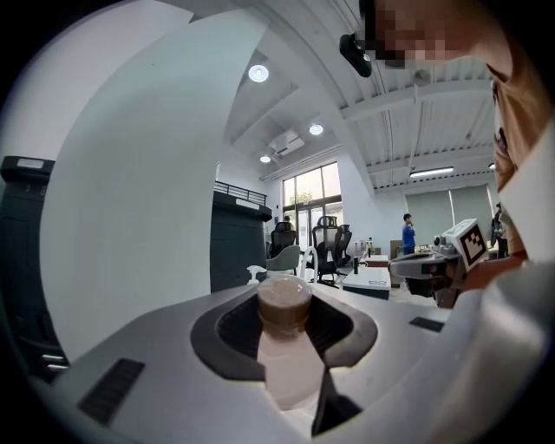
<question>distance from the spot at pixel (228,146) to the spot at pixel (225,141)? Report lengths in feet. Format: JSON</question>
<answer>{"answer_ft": 0.8}</answer>
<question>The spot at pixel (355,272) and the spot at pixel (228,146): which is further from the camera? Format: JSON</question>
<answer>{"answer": "spot at pixel (228,146)"}</answer>
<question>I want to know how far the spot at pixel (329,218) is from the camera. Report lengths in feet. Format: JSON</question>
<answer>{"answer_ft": 6.1}</answer>
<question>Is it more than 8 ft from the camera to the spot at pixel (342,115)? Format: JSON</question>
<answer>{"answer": false}</answer>
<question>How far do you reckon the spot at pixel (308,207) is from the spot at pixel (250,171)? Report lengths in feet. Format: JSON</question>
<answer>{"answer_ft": 11.1}</answer>
